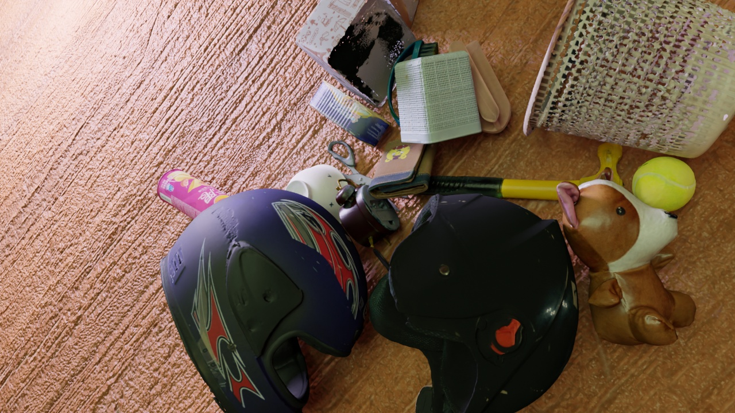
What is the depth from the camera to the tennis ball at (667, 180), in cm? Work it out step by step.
Opposite edges: (631, 184), (696, 184)
Physical size across the line of sight ≈ 7.5 cm
Size in pixels = 696 - 631 = 65 px
Focal length ≈ 530 px
Distance from the camera = focal length × physical size / size in pixels = 530 × 7.5 / 65 = 61.2 cm
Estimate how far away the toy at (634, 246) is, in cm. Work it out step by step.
Opposite edges: (606, 168), (660, 345)
Physical size across the line of sight ≈ 20.5 cm
Size in pixels = √((660 - 606)² + (345 - 168)²) = 185 px
Distance from the camera = focal length × physical size / size in pixels = 530 × 20.5 / 185 = 58.7 cm
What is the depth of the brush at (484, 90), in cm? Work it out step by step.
Opposite edges: (460, 41), (499, 132)
Physical size across the line of sight ≈ 14.3 cm
Size in pixels = √((499 - 460)² + (132 - 41)²) = 99 px
Distance from the camera = focal length × physical size / size in pixels = 530 × 14.3 / 99 = 76.6 cm
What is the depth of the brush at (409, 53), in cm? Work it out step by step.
Opposite edges: (436, 42), (393, 118)
Physical size across the line of sight ≈ 13.5 cm
Size in pixels = √((436 - 393)² + (118 - 42)²) = 87 px
Distance from the camera = focal length × physical size / size in pixels = 530 × 13.5 / 87 = 82.2 cm
